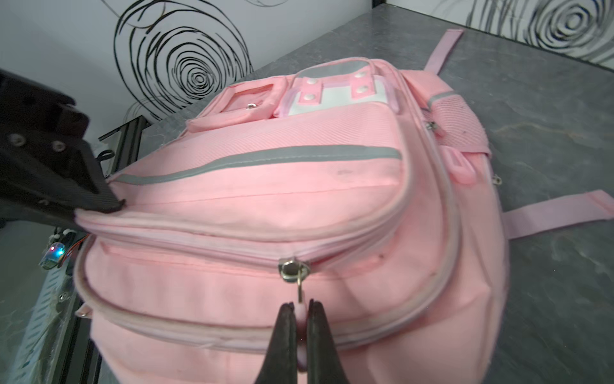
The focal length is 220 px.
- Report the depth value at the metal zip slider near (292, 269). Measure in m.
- 0.100 m
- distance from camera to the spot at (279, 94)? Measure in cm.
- 27.3 cm
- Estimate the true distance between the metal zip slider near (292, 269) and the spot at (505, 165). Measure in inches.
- 11.2 in
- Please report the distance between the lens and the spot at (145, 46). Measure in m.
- 0.502 m
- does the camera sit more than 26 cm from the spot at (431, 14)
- yes
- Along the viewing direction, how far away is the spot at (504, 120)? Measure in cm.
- 27.7 cm
